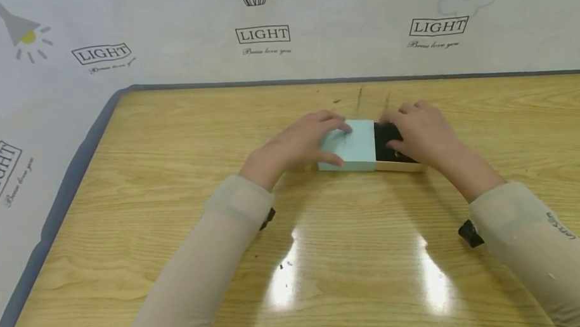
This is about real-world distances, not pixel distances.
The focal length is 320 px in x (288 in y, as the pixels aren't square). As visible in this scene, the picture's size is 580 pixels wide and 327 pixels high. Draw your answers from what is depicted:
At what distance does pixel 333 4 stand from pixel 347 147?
25.0 centimetres

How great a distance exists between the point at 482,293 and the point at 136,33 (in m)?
0.693

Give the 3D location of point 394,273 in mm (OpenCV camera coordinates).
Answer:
(141, 165, 422)

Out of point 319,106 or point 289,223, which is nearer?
point 289,223

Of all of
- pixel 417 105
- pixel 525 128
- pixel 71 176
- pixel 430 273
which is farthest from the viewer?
pixel 71 176

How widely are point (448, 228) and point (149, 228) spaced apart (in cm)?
45.0

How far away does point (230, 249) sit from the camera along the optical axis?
0.337m

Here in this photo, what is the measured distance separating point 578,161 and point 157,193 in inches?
26.58

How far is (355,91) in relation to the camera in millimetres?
610

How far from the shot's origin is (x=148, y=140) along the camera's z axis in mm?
605

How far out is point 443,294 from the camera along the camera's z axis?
1.315 feet

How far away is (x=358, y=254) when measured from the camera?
0.443m

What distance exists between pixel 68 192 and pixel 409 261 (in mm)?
562

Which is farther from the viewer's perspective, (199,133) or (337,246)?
(199,133)

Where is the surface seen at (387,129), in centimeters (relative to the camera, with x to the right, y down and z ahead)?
(15.9, -6.2, 51.2)

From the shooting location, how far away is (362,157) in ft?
1.611

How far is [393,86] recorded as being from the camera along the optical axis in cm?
60.5

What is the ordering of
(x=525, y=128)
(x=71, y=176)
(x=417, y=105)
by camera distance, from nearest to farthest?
(x=417, y=105) < (x=525, y=128) < (x=71, y=176)

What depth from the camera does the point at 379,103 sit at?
591mm

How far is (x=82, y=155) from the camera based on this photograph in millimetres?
593

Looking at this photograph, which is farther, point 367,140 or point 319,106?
point 319,106

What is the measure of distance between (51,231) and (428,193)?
0.591 metres

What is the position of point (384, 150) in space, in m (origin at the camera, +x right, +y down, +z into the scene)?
(0.150, -0.023, 0.495)
